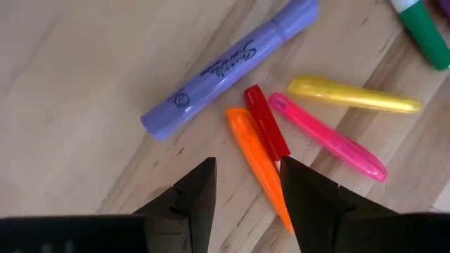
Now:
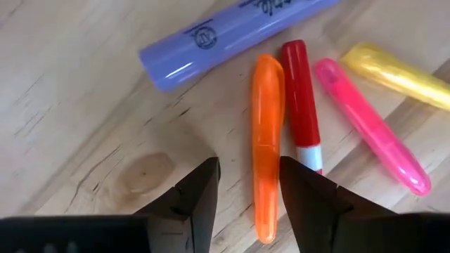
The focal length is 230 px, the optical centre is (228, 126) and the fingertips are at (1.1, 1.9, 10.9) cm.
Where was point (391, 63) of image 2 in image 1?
[324, 86]
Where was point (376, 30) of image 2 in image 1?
[308, 64]
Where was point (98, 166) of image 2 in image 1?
[128, 199]
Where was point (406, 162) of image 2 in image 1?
[359, 157]
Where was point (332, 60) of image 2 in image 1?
[279, 93]
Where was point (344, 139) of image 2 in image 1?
[308, 148]
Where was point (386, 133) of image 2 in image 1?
[336, 138]
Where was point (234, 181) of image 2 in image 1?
[229, 193]
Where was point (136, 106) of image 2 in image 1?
[146, 153]
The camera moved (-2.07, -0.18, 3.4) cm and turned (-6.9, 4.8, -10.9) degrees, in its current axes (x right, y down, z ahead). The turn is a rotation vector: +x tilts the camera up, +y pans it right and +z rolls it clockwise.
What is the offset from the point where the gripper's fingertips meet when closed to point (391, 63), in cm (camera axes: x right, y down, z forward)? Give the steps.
Match in image 1: (324, 86)
Lens distortion: small
Without the rotation = (324, 86) rotated by (6.9, -4.8, 10.9) degrees = (312, 76)
Disparity in x = 312 - 391 = -79 px
Pixels from centre = 312 - 228 = 84 px
Depth = (focal length * move right - pixels from centre * move ahead) / disparity = (230 * (-2.07) - 84 * 3.4) / (-79) = (-476.1 - 285.6) / (-79) = -761.7 / (-79) = 9.6 cm
Right of the camera ~ 7.0 cm
Down from the camera ~ -2.7 cm
From the fingertips = (right, down, depth) - fingertips = (7.0, -2.7, 9.6) - (1.1, 1.9, 10.9) = (5.9, -4.6, -1.3) cm
Between the fingers? no
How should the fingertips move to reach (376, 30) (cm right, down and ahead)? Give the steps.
Match in image 1: (308, 64)
Lens distortion: small
Without the rotation = (308, 64) rotated by (6.9, -4.8, 10.9) degrees = (302, 50)
Disparity in x = 302 - 376 = -74 px
Pixels from centre = 302 - 228 = 74 px
Depth = (focal length * move right - pixels from centre * move ahead) / disparity = (230 * (-2.07) - 74 * 3.4) / (-74) = (-476.1 - 251.6) / (-74) = -727.7 / (-74) = 9.8 cm
Right of the camera = (x - centre x) * depth / focal length = (376 - 228) * 9.8 / 230 = 6.3 cm
Down from the camera = (y - centre y) * depth / focal length = (30 - 126) * 9.8 / 230 = -4.1 cm
From the fingertips = (right, down, depth) - fingertips = (6.3, -4.1, 9.8) - (1.1, 1.9, 10.9) = (5.2, -6.0, -1.1) cm
Between the fingers? no
